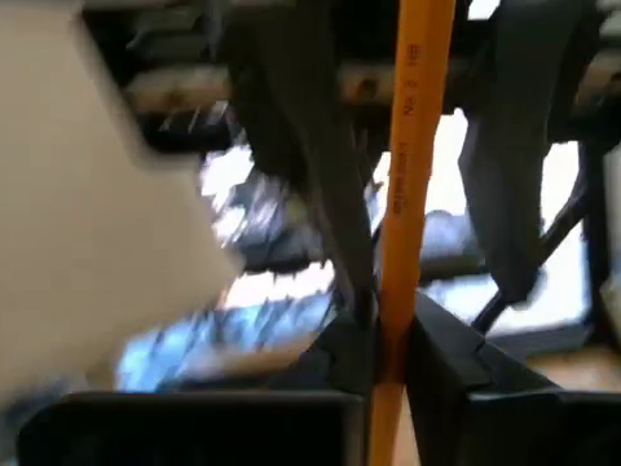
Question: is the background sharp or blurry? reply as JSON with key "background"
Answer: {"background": "blurry"}

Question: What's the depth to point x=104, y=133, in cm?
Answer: Approx. 28.0 centimeters.

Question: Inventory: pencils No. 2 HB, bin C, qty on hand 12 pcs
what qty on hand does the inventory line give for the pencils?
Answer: The inventory line gives 12 pcs on hand.

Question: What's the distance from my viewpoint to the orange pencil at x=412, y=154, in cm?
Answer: Approx. 7.0 centimeters.

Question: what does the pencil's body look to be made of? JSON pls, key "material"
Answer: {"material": "painted wood"}

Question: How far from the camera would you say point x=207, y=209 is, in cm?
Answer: Approx. 34.7 centimeters.

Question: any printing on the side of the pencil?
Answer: Yes, dark printed lettering.

